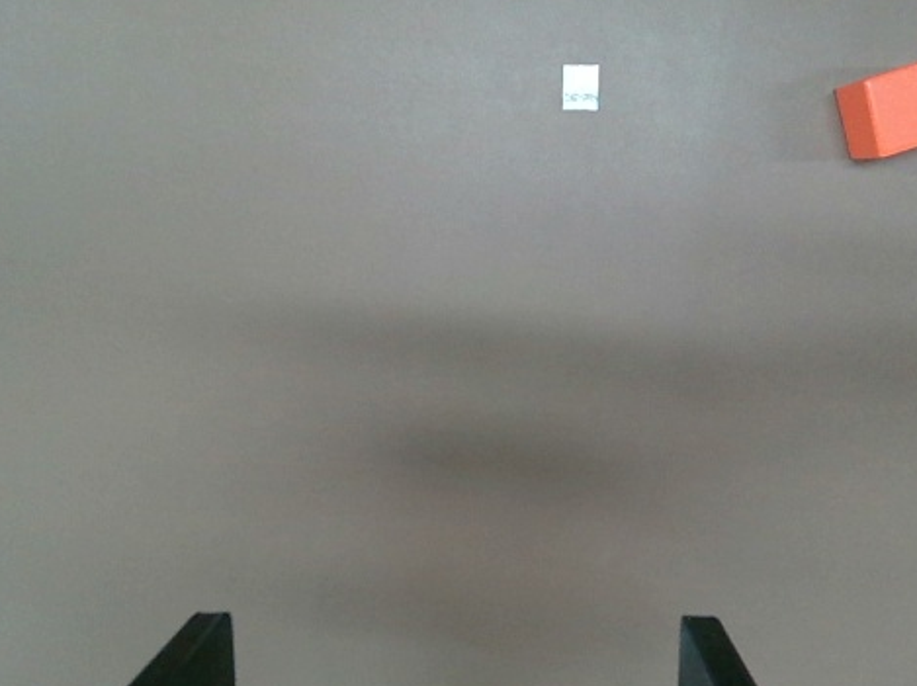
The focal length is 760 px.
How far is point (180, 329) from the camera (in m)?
0.56
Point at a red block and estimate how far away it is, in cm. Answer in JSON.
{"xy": [898, 112], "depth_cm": 46.4}
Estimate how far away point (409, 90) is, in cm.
52.2
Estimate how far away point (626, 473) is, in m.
0.57
